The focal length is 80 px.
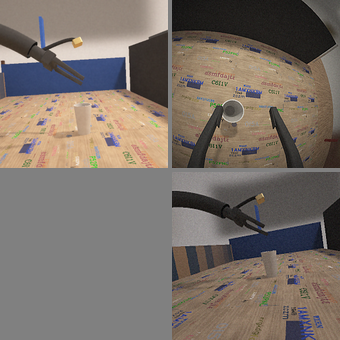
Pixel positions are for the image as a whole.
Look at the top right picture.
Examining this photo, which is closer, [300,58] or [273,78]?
[273,78]

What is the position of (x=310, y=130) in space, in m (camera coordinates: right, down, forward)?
(0.451, 0.371, 0.441)

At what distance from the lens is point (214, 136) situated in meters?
0.229

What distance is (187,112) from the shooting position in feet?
0.695

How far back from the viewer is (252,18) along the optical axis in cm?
36.4

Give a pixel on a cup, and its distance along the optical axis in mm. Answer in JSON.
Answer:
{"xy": [232, 110], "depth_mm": 289}

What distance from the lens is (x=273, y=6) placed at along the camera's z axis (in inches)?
11.09

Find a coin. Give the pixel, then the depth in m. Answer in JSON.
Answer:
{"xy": [234, 124], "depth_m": 0.276}

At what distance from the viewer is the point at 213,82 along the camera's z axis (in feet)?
0.978

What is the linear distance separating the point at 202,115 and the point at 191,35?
49.5 centimetres

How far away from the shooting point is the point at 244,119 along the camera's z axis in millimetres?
300

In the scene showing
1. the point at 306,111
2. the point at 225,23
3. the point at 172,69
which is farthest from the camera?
the point at 306,111

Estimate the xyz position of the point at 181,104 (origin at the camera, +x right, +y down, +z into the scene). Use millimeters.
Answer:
(-304, 86, 208)

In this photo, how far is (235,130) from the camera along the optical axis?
27.0 cm

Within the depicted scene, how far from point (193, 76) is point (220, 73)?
0.428ft

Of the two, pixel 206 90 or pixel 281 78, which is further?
pixel 281 78

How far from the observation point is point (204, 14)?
0.273 metres

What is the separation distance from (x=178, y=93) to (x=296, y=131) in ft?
2.193

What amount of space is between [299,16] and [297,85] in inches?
18.63
